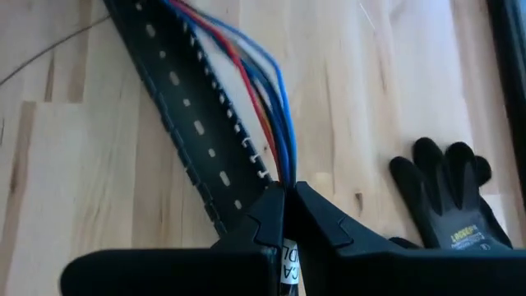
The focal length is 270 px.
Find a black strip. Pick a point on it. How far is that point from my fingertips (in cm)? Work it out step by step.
Where the fingertips would meet: pixel (289, 194), depth ≈ 10.9 cm
Black strip: pixel (136, 15), depth ≈ 23.9 cm
Forward = object depth − fingertip depth = 23.9 − 10.9 = 13.0 cm
Right of the fingertips ≈ -12.6 cm
Down from the fingertips ≈ -13.9 cm
Straight-line distance = √(forward² + right² + down²) = √(13.0² + (-12.6)² + (-13.9)²) = 22.8 cm
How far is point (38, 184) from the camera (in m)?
0.203
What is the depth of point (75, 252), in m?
0.200
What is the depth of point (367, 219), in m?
0.254
